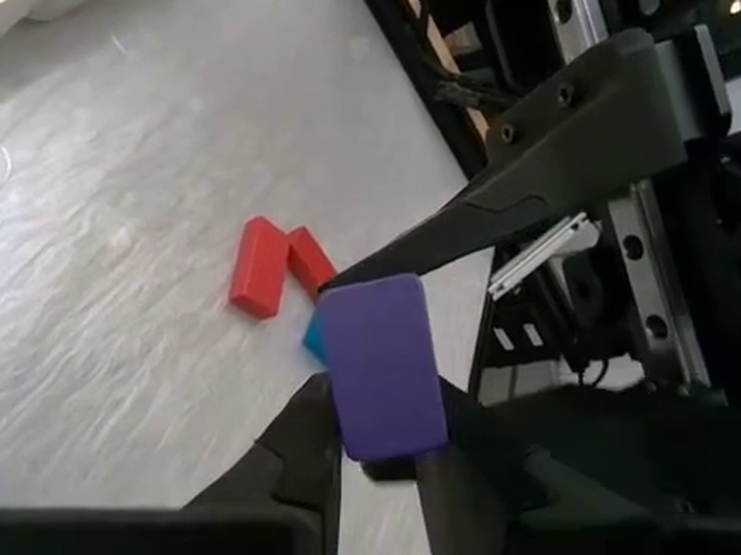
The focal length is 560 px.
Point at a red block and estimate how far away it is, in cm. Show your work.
Location: (263, 247)
Edge pixels: (237, 262), (286, 273)
Span in the image = √((286 − 237)² + (273 − 262)²) = 50 px
Actual span ≈ 3.3 cm
Distance from the camera = focal length × actual span / span in the image = 560 × 3.3 / 50 = 37.0 cm
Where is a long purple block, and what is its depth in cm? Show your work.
Location: (374, 317)
Edge pixels: (367, 282), (397, 456)
Span in the image = √((397 − 367)² + (456 − 282)²) = 177 px
Actual span ≈ 2.5 cm
Distance from the camera = focal length × actual span / span in the image = 560 × 2.5 / 177 = 7.9 cm
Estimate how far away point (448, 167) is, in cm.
67.1
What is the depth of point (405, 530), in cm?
43.1
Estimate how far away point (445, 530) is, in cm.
7.8
